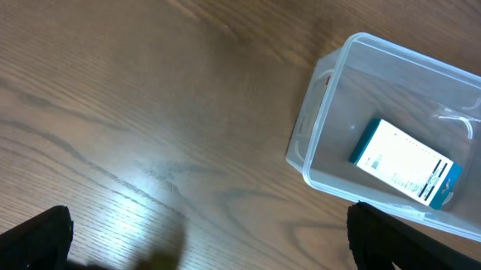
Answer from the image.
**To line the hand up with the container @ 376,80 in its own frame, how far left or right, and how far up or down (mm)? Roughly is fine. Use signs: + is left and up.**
[-239, -50]

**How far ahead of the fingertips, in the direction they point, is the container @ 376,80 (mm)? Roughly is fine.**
322

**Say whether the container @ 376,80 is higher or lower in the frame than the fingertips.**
higher

